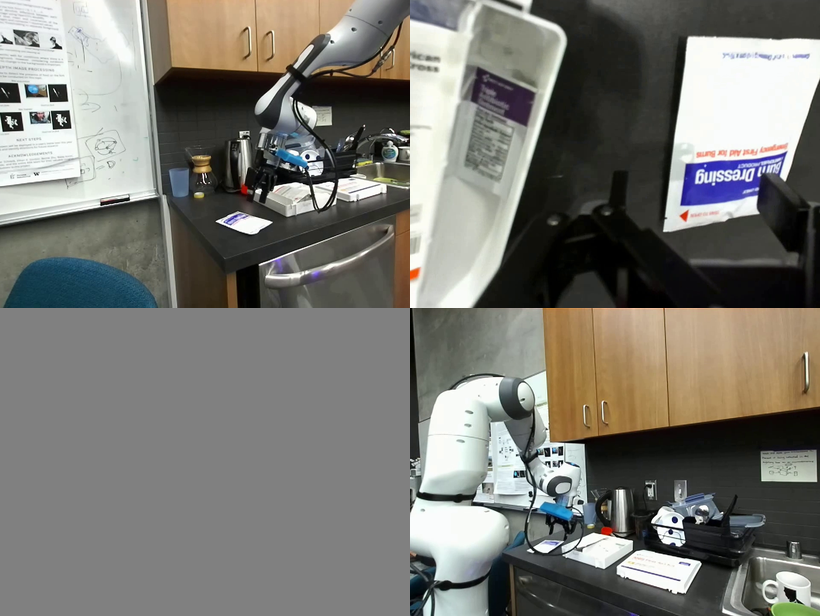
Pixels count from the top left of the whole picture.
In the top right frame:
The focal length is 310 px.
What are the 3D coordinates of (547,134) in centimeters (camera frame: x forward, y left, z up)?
(18.3, 3.8, 1.1)

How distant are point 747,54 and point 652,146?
3.27 inches

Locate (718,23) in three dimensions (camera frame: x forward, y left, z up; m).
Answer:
(0.179, -0.061, 0.077)

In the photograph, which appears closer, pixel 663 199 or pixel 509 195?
pixel 509 195

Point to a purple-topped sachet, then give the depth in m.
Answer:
[494, 130], 0.160 m

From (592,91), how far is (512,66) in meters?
0.04

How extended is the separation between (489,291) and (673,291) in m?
0.05

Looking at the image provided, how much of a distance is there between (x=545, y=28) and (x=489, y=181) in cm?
8.6

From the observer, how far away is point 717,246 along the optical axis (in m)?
0.27

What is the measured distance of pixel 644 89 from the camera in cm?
18.6

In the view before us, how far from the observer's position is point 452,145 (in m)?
0.17

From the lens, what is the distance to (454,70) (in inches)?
5.01

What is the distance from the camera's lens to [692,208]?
235 millimetres

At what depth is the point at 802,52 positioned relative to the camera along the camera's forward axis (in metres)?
0.20

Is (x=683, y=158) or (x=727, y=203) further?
(x=727, y=203)

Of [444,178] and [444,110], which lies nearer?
[444,110]

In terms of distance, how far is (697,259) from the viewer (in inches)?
10.49

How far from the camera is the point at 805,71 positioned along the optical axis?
0.687 feet

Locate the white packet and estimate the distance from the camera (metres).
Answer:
[743, 130], 0.215 metres
